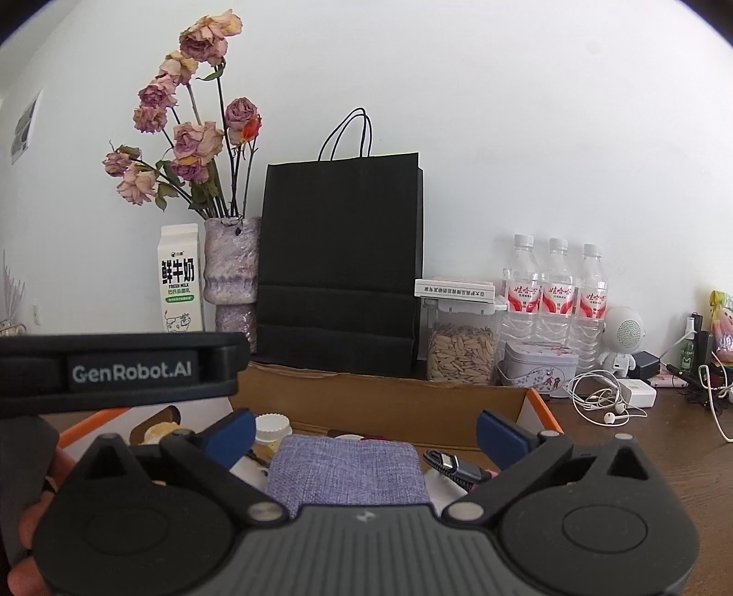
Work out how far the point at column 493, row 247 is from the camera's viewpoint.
53.3 centimeters
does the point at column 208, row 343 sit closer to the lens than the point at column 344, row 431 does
Yep
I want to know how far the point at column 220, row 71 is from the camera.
32.3 centimeters
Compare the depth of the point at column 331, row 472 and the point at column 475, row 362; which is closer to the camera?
The point at column 331, row 472
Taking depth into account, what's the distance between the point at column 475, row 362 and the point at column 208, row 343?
42.4 centimeters
